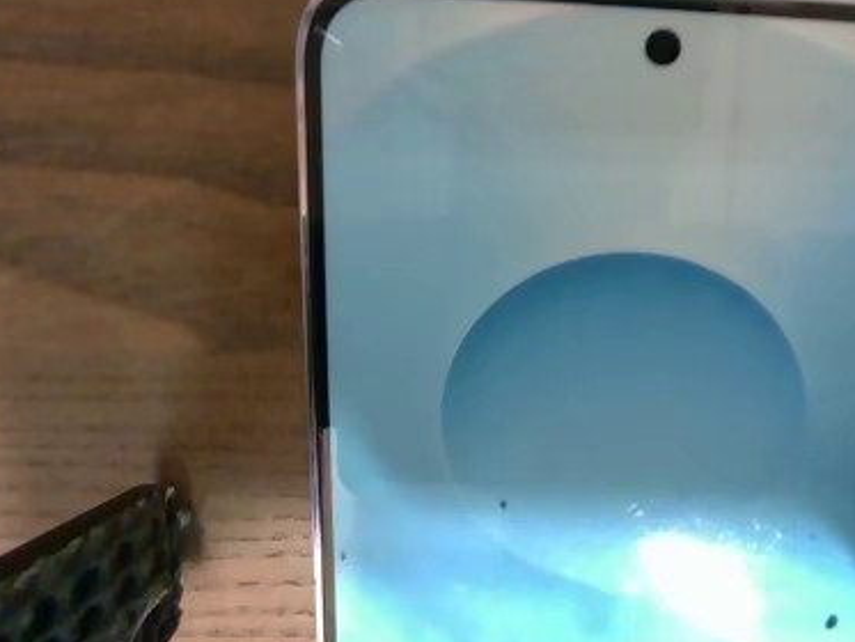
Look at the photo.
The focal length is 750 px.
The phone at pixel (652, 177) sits 49 mm from the gripper's fingertips.
